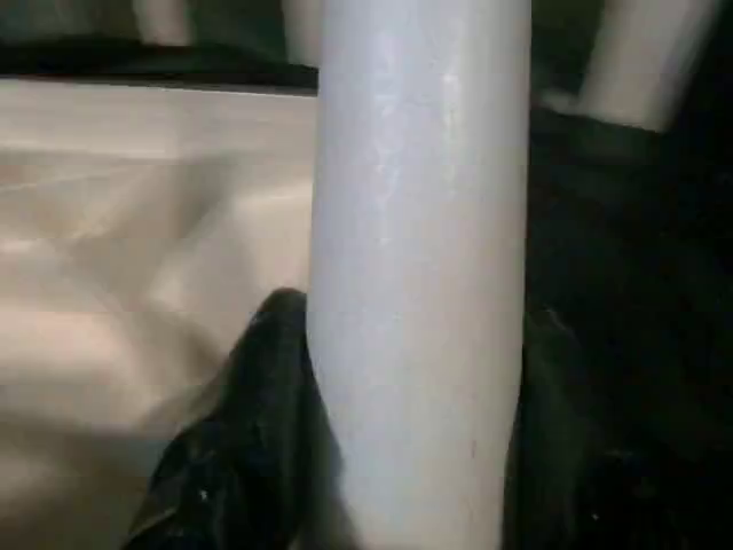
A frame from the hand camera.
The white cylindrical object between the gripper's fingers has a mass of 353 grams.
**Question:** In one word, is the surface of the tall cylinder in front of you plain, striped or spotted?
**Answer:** Plain

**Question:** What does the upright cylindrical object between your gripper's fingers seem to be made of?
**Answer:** White plastic

**Question:** please estimate depth for the leg seen at <418, 264>
Tell me briefly.
**Answer:** The leg seen at <418, 264> sits 2.8 in from the camera.

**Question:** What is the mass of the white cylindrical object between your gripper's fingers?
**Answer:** The white cylindrical object has a mass of 353 grams.

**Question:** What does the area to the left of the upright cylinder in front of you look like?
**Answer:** It is a pale, beige, shiny surface with uneven light and shadow across it.

